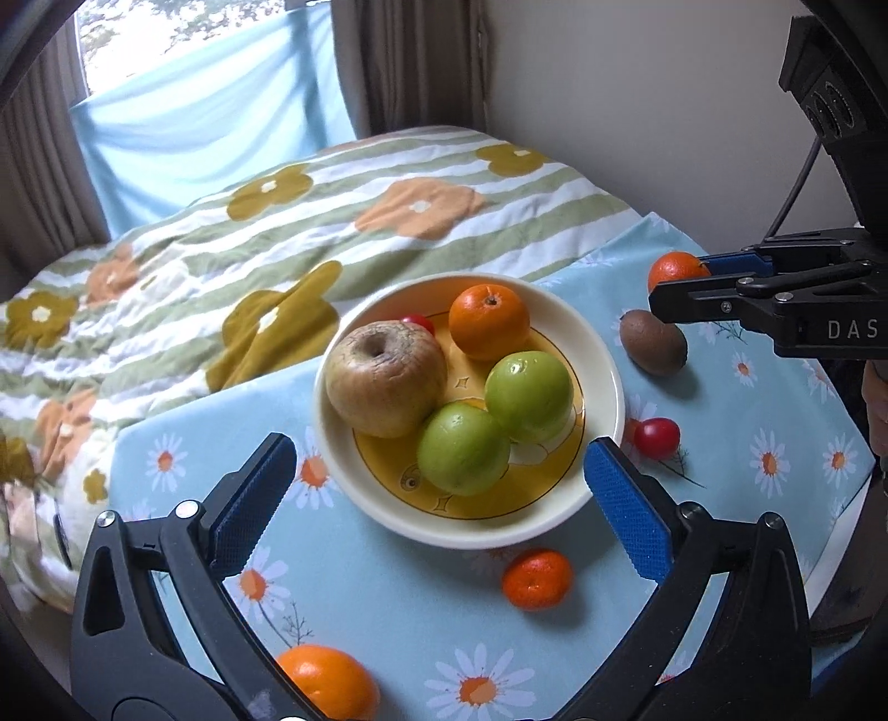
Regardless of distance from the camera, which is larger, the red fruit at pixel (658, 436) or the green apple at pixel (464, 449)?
green apple
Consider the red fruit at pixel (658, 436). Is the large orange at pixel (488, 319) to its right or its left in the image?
left
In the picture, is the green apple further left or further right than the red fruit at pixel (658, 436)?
left
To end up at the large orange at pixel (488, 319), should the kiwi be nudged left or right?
left
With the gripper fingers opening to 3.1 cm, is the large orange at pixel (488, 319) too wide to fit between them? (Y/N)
Y
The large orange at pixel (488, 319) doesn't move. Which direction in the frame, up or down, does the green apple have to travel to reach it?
up
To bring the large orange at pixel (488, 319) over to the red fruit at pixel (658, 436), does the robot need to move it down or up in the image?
down
